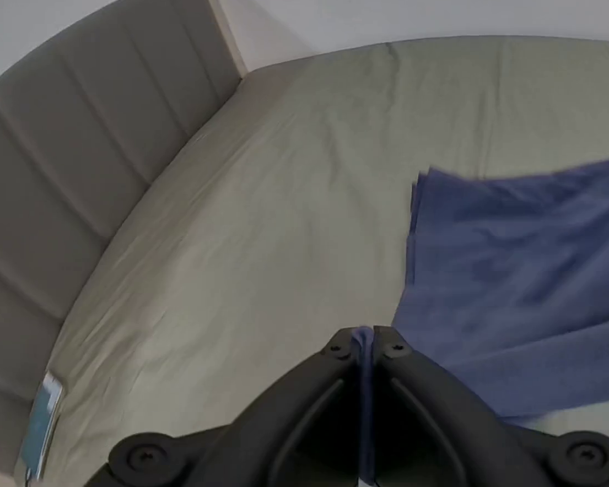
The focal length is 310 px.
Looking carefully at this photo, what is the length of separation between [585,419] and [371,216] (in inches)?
11.14

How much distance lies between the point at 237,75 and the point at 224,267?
2.177 feet

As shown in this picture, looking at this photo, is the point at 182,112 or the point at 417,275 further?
the point at 182,112

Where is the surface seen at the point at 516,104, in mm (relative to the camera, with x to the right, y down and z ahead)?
(312, -204, 361)

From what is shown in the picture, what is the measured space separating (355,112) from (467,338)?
1.291 feet

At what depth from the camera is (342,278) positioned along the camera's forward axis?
0.300 m

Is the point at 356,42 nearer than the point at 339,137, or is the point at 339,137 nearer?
the point at 339,137

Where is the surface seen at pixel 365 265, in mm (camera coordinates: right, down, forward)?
(58, 22, 299)

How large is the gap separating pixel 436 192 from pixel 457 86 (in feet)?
0.884

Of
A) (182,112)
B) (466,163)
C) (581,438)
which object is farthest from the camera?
(182,112)

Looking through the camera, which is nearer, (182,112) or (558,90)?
(558,90)

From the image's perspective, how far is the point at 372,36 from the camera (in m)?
0.664

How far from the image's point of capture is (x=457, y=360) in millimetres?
202

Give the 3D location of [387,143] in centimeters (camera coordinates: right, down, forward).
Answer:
(11.1, -13.6, 40.0)

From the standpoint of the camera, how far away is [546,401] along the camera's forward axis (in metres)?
0.156

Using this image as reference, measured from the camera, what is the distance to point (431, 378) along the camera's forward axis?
0.073m

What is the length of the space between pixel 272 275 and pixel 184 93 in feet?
1.747

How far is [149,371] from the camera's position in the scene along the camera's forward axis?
1.031 feet

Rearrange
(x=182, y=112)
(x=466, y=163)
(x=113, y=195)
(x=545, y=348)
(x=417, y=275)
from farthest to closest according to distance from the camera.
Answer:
(x=182, y=112) > (x=113, y=195) > (x=466, y=163) > (x=417, y=275) > (x=545, y=348)

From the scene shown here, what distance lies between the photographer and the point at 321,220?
1.168 feet

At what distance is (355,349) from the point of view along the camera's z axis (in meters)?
0.096

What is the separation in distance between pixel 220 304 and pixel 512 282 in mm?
288

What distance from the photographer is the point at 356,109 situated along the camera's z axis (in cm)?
48.2
